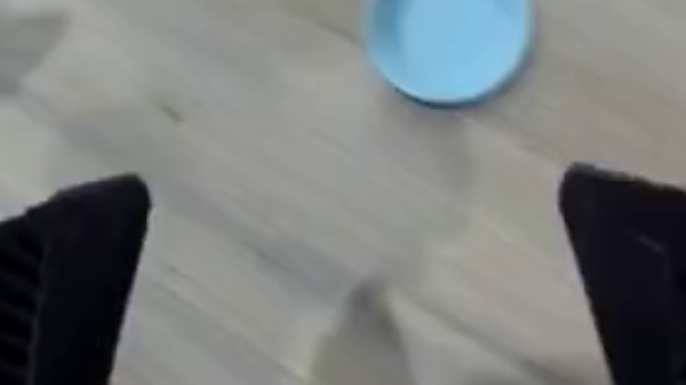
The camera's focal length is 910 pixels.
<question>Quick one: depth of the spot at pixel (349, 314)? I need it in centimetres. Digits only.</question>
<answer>42.7</answer>
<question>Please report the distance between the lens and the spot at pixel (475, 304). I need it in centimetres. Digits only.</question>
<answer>42.0</answer>
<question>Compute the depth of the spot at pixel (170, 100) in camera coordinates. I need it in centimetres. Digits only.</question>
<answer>45.1</answer>
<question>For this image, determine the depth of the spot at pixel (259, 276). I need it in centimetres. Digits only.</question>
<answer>43.4</answer>
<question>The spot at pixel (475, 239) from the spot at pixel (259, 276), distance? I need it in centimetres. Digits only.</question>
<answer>10.3</answer>
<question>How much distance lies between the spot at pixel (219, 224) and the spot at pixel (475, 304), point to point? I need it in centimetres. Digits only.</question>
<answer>12.6</answer>
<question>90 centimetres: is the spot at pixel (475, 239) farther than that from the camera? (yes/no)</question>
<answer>No.</answer>
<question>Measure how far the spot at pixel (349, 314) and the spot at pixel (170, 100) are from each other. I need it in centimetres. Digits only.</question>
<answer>13.7</answer>
